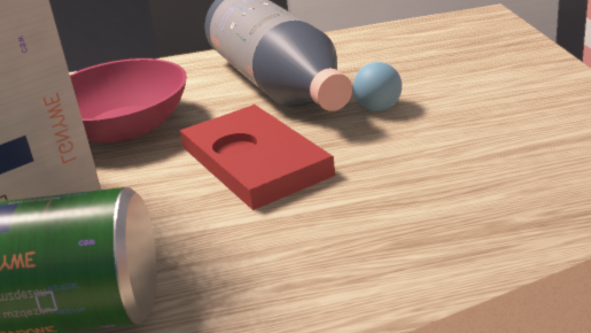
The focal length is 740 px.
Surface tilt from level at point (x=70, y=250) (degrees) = 46
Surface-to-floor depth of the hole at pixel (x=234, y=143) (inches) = 0.3
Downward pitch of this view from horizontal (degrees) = 30
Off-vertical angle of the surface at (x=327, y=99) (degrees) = 1
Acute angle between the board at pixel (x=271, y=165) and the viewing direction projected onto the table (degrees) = 28
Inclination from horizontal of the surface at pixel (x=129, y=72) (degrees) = 63
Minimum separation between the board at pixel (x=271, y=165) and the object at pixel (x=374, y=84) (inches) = 2.7
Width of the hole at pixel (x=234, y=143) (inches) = 1.3
